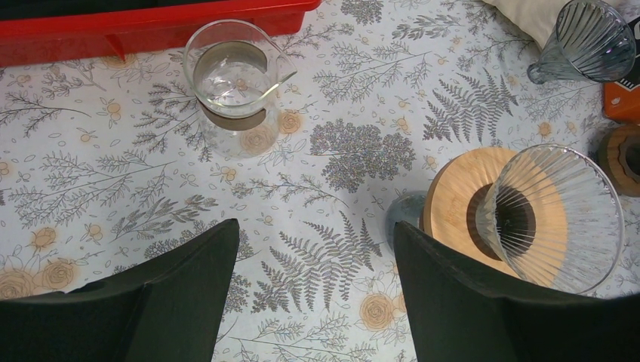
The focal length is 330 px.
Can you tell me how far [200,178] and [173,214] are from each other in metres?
0.047

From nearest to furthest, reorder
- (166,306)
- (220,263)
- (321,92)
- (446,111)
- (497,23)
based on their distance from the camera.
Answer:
(166,306) < (220,263) < (321,92) < (446,111) < (497,23)

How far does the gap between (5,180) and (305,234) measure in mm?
305

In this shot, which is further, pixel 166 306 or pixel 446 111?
pixel 446 111

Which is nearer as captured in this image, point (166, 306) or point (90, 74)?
point (166, 306)

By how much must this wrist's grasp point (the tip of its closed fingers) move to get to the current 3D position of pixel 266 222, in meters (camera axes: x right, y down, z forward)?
(-0.059, 0.023, 0.208)

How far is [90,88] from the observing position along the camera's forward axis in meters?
0.348

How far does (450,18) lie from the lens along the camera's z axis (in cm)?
44.7

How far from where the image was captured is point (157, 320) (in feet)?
0.247

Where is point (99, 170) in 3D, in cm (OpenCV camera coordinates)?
(-23.3, -1.4, 33.6)

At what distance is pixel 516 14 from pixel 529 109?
12.9cm

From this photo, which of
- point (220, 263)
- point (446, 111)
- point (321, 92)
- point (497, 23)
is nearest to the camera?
point (220, 263)

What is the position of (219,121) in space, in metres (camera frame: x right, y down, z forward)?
(-0.087, -0.053, 0.275)

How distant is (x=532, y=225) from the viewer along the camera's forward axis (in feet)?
0.838

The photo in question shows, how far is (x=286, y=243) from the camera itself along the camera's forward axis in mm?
358

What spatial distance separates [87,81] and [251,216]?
231 mm

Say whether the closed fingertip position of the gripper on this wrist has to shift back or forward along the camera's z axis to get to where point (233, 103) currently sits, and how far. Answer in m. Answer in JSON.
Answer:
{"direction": "forward", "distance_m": 0.119}

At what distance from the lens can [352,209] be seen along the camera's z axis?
1.238 ft

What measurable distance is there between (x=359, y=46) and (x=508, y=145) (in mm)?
236

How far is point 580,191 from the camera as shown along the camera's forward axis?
235 millimetres

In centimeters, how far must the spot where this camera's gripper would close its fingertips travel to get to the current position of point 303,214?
21.8

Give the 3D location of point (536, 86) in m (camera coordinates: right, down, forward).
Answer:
(0.304, -0.139, 0.454)

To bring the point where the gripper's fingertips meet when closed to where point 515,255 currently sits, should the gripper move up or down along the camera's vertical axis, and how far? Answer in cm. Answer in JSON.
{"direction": "down", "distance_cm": 3.6}

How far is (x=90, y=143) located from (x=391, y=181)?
1.095 feet

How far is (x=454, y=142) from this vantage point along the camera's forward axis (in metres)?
0.416

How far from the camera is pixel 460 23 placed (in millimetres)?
449

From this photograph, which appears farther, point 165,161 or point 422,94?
point 422,94
